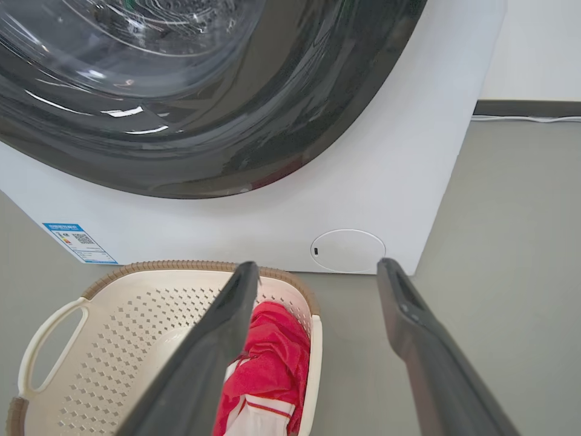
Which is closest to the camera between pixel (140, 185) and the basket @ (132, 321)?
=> Of the two, pixel (140, 185) and the basket @ (132, 321), the one nearest the camera is pixel (140, 185).
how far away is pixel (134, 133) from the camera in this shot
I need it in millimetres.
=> From the lens, pixel (134, 133) is about 279 millimetres away.
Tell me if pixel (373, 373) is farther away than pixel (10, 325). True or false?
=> False
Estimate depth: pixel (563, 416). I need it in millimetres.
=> Along the camera's viewing axis, pixel (563, 416) is 325 millimetres out.
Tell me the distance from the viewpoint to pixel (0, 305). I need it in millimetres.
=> Along the camera's viewing axis, pixel (0, 305) is 531 millimetres out.
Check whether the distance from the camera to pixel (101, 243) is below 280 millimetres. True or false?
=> False
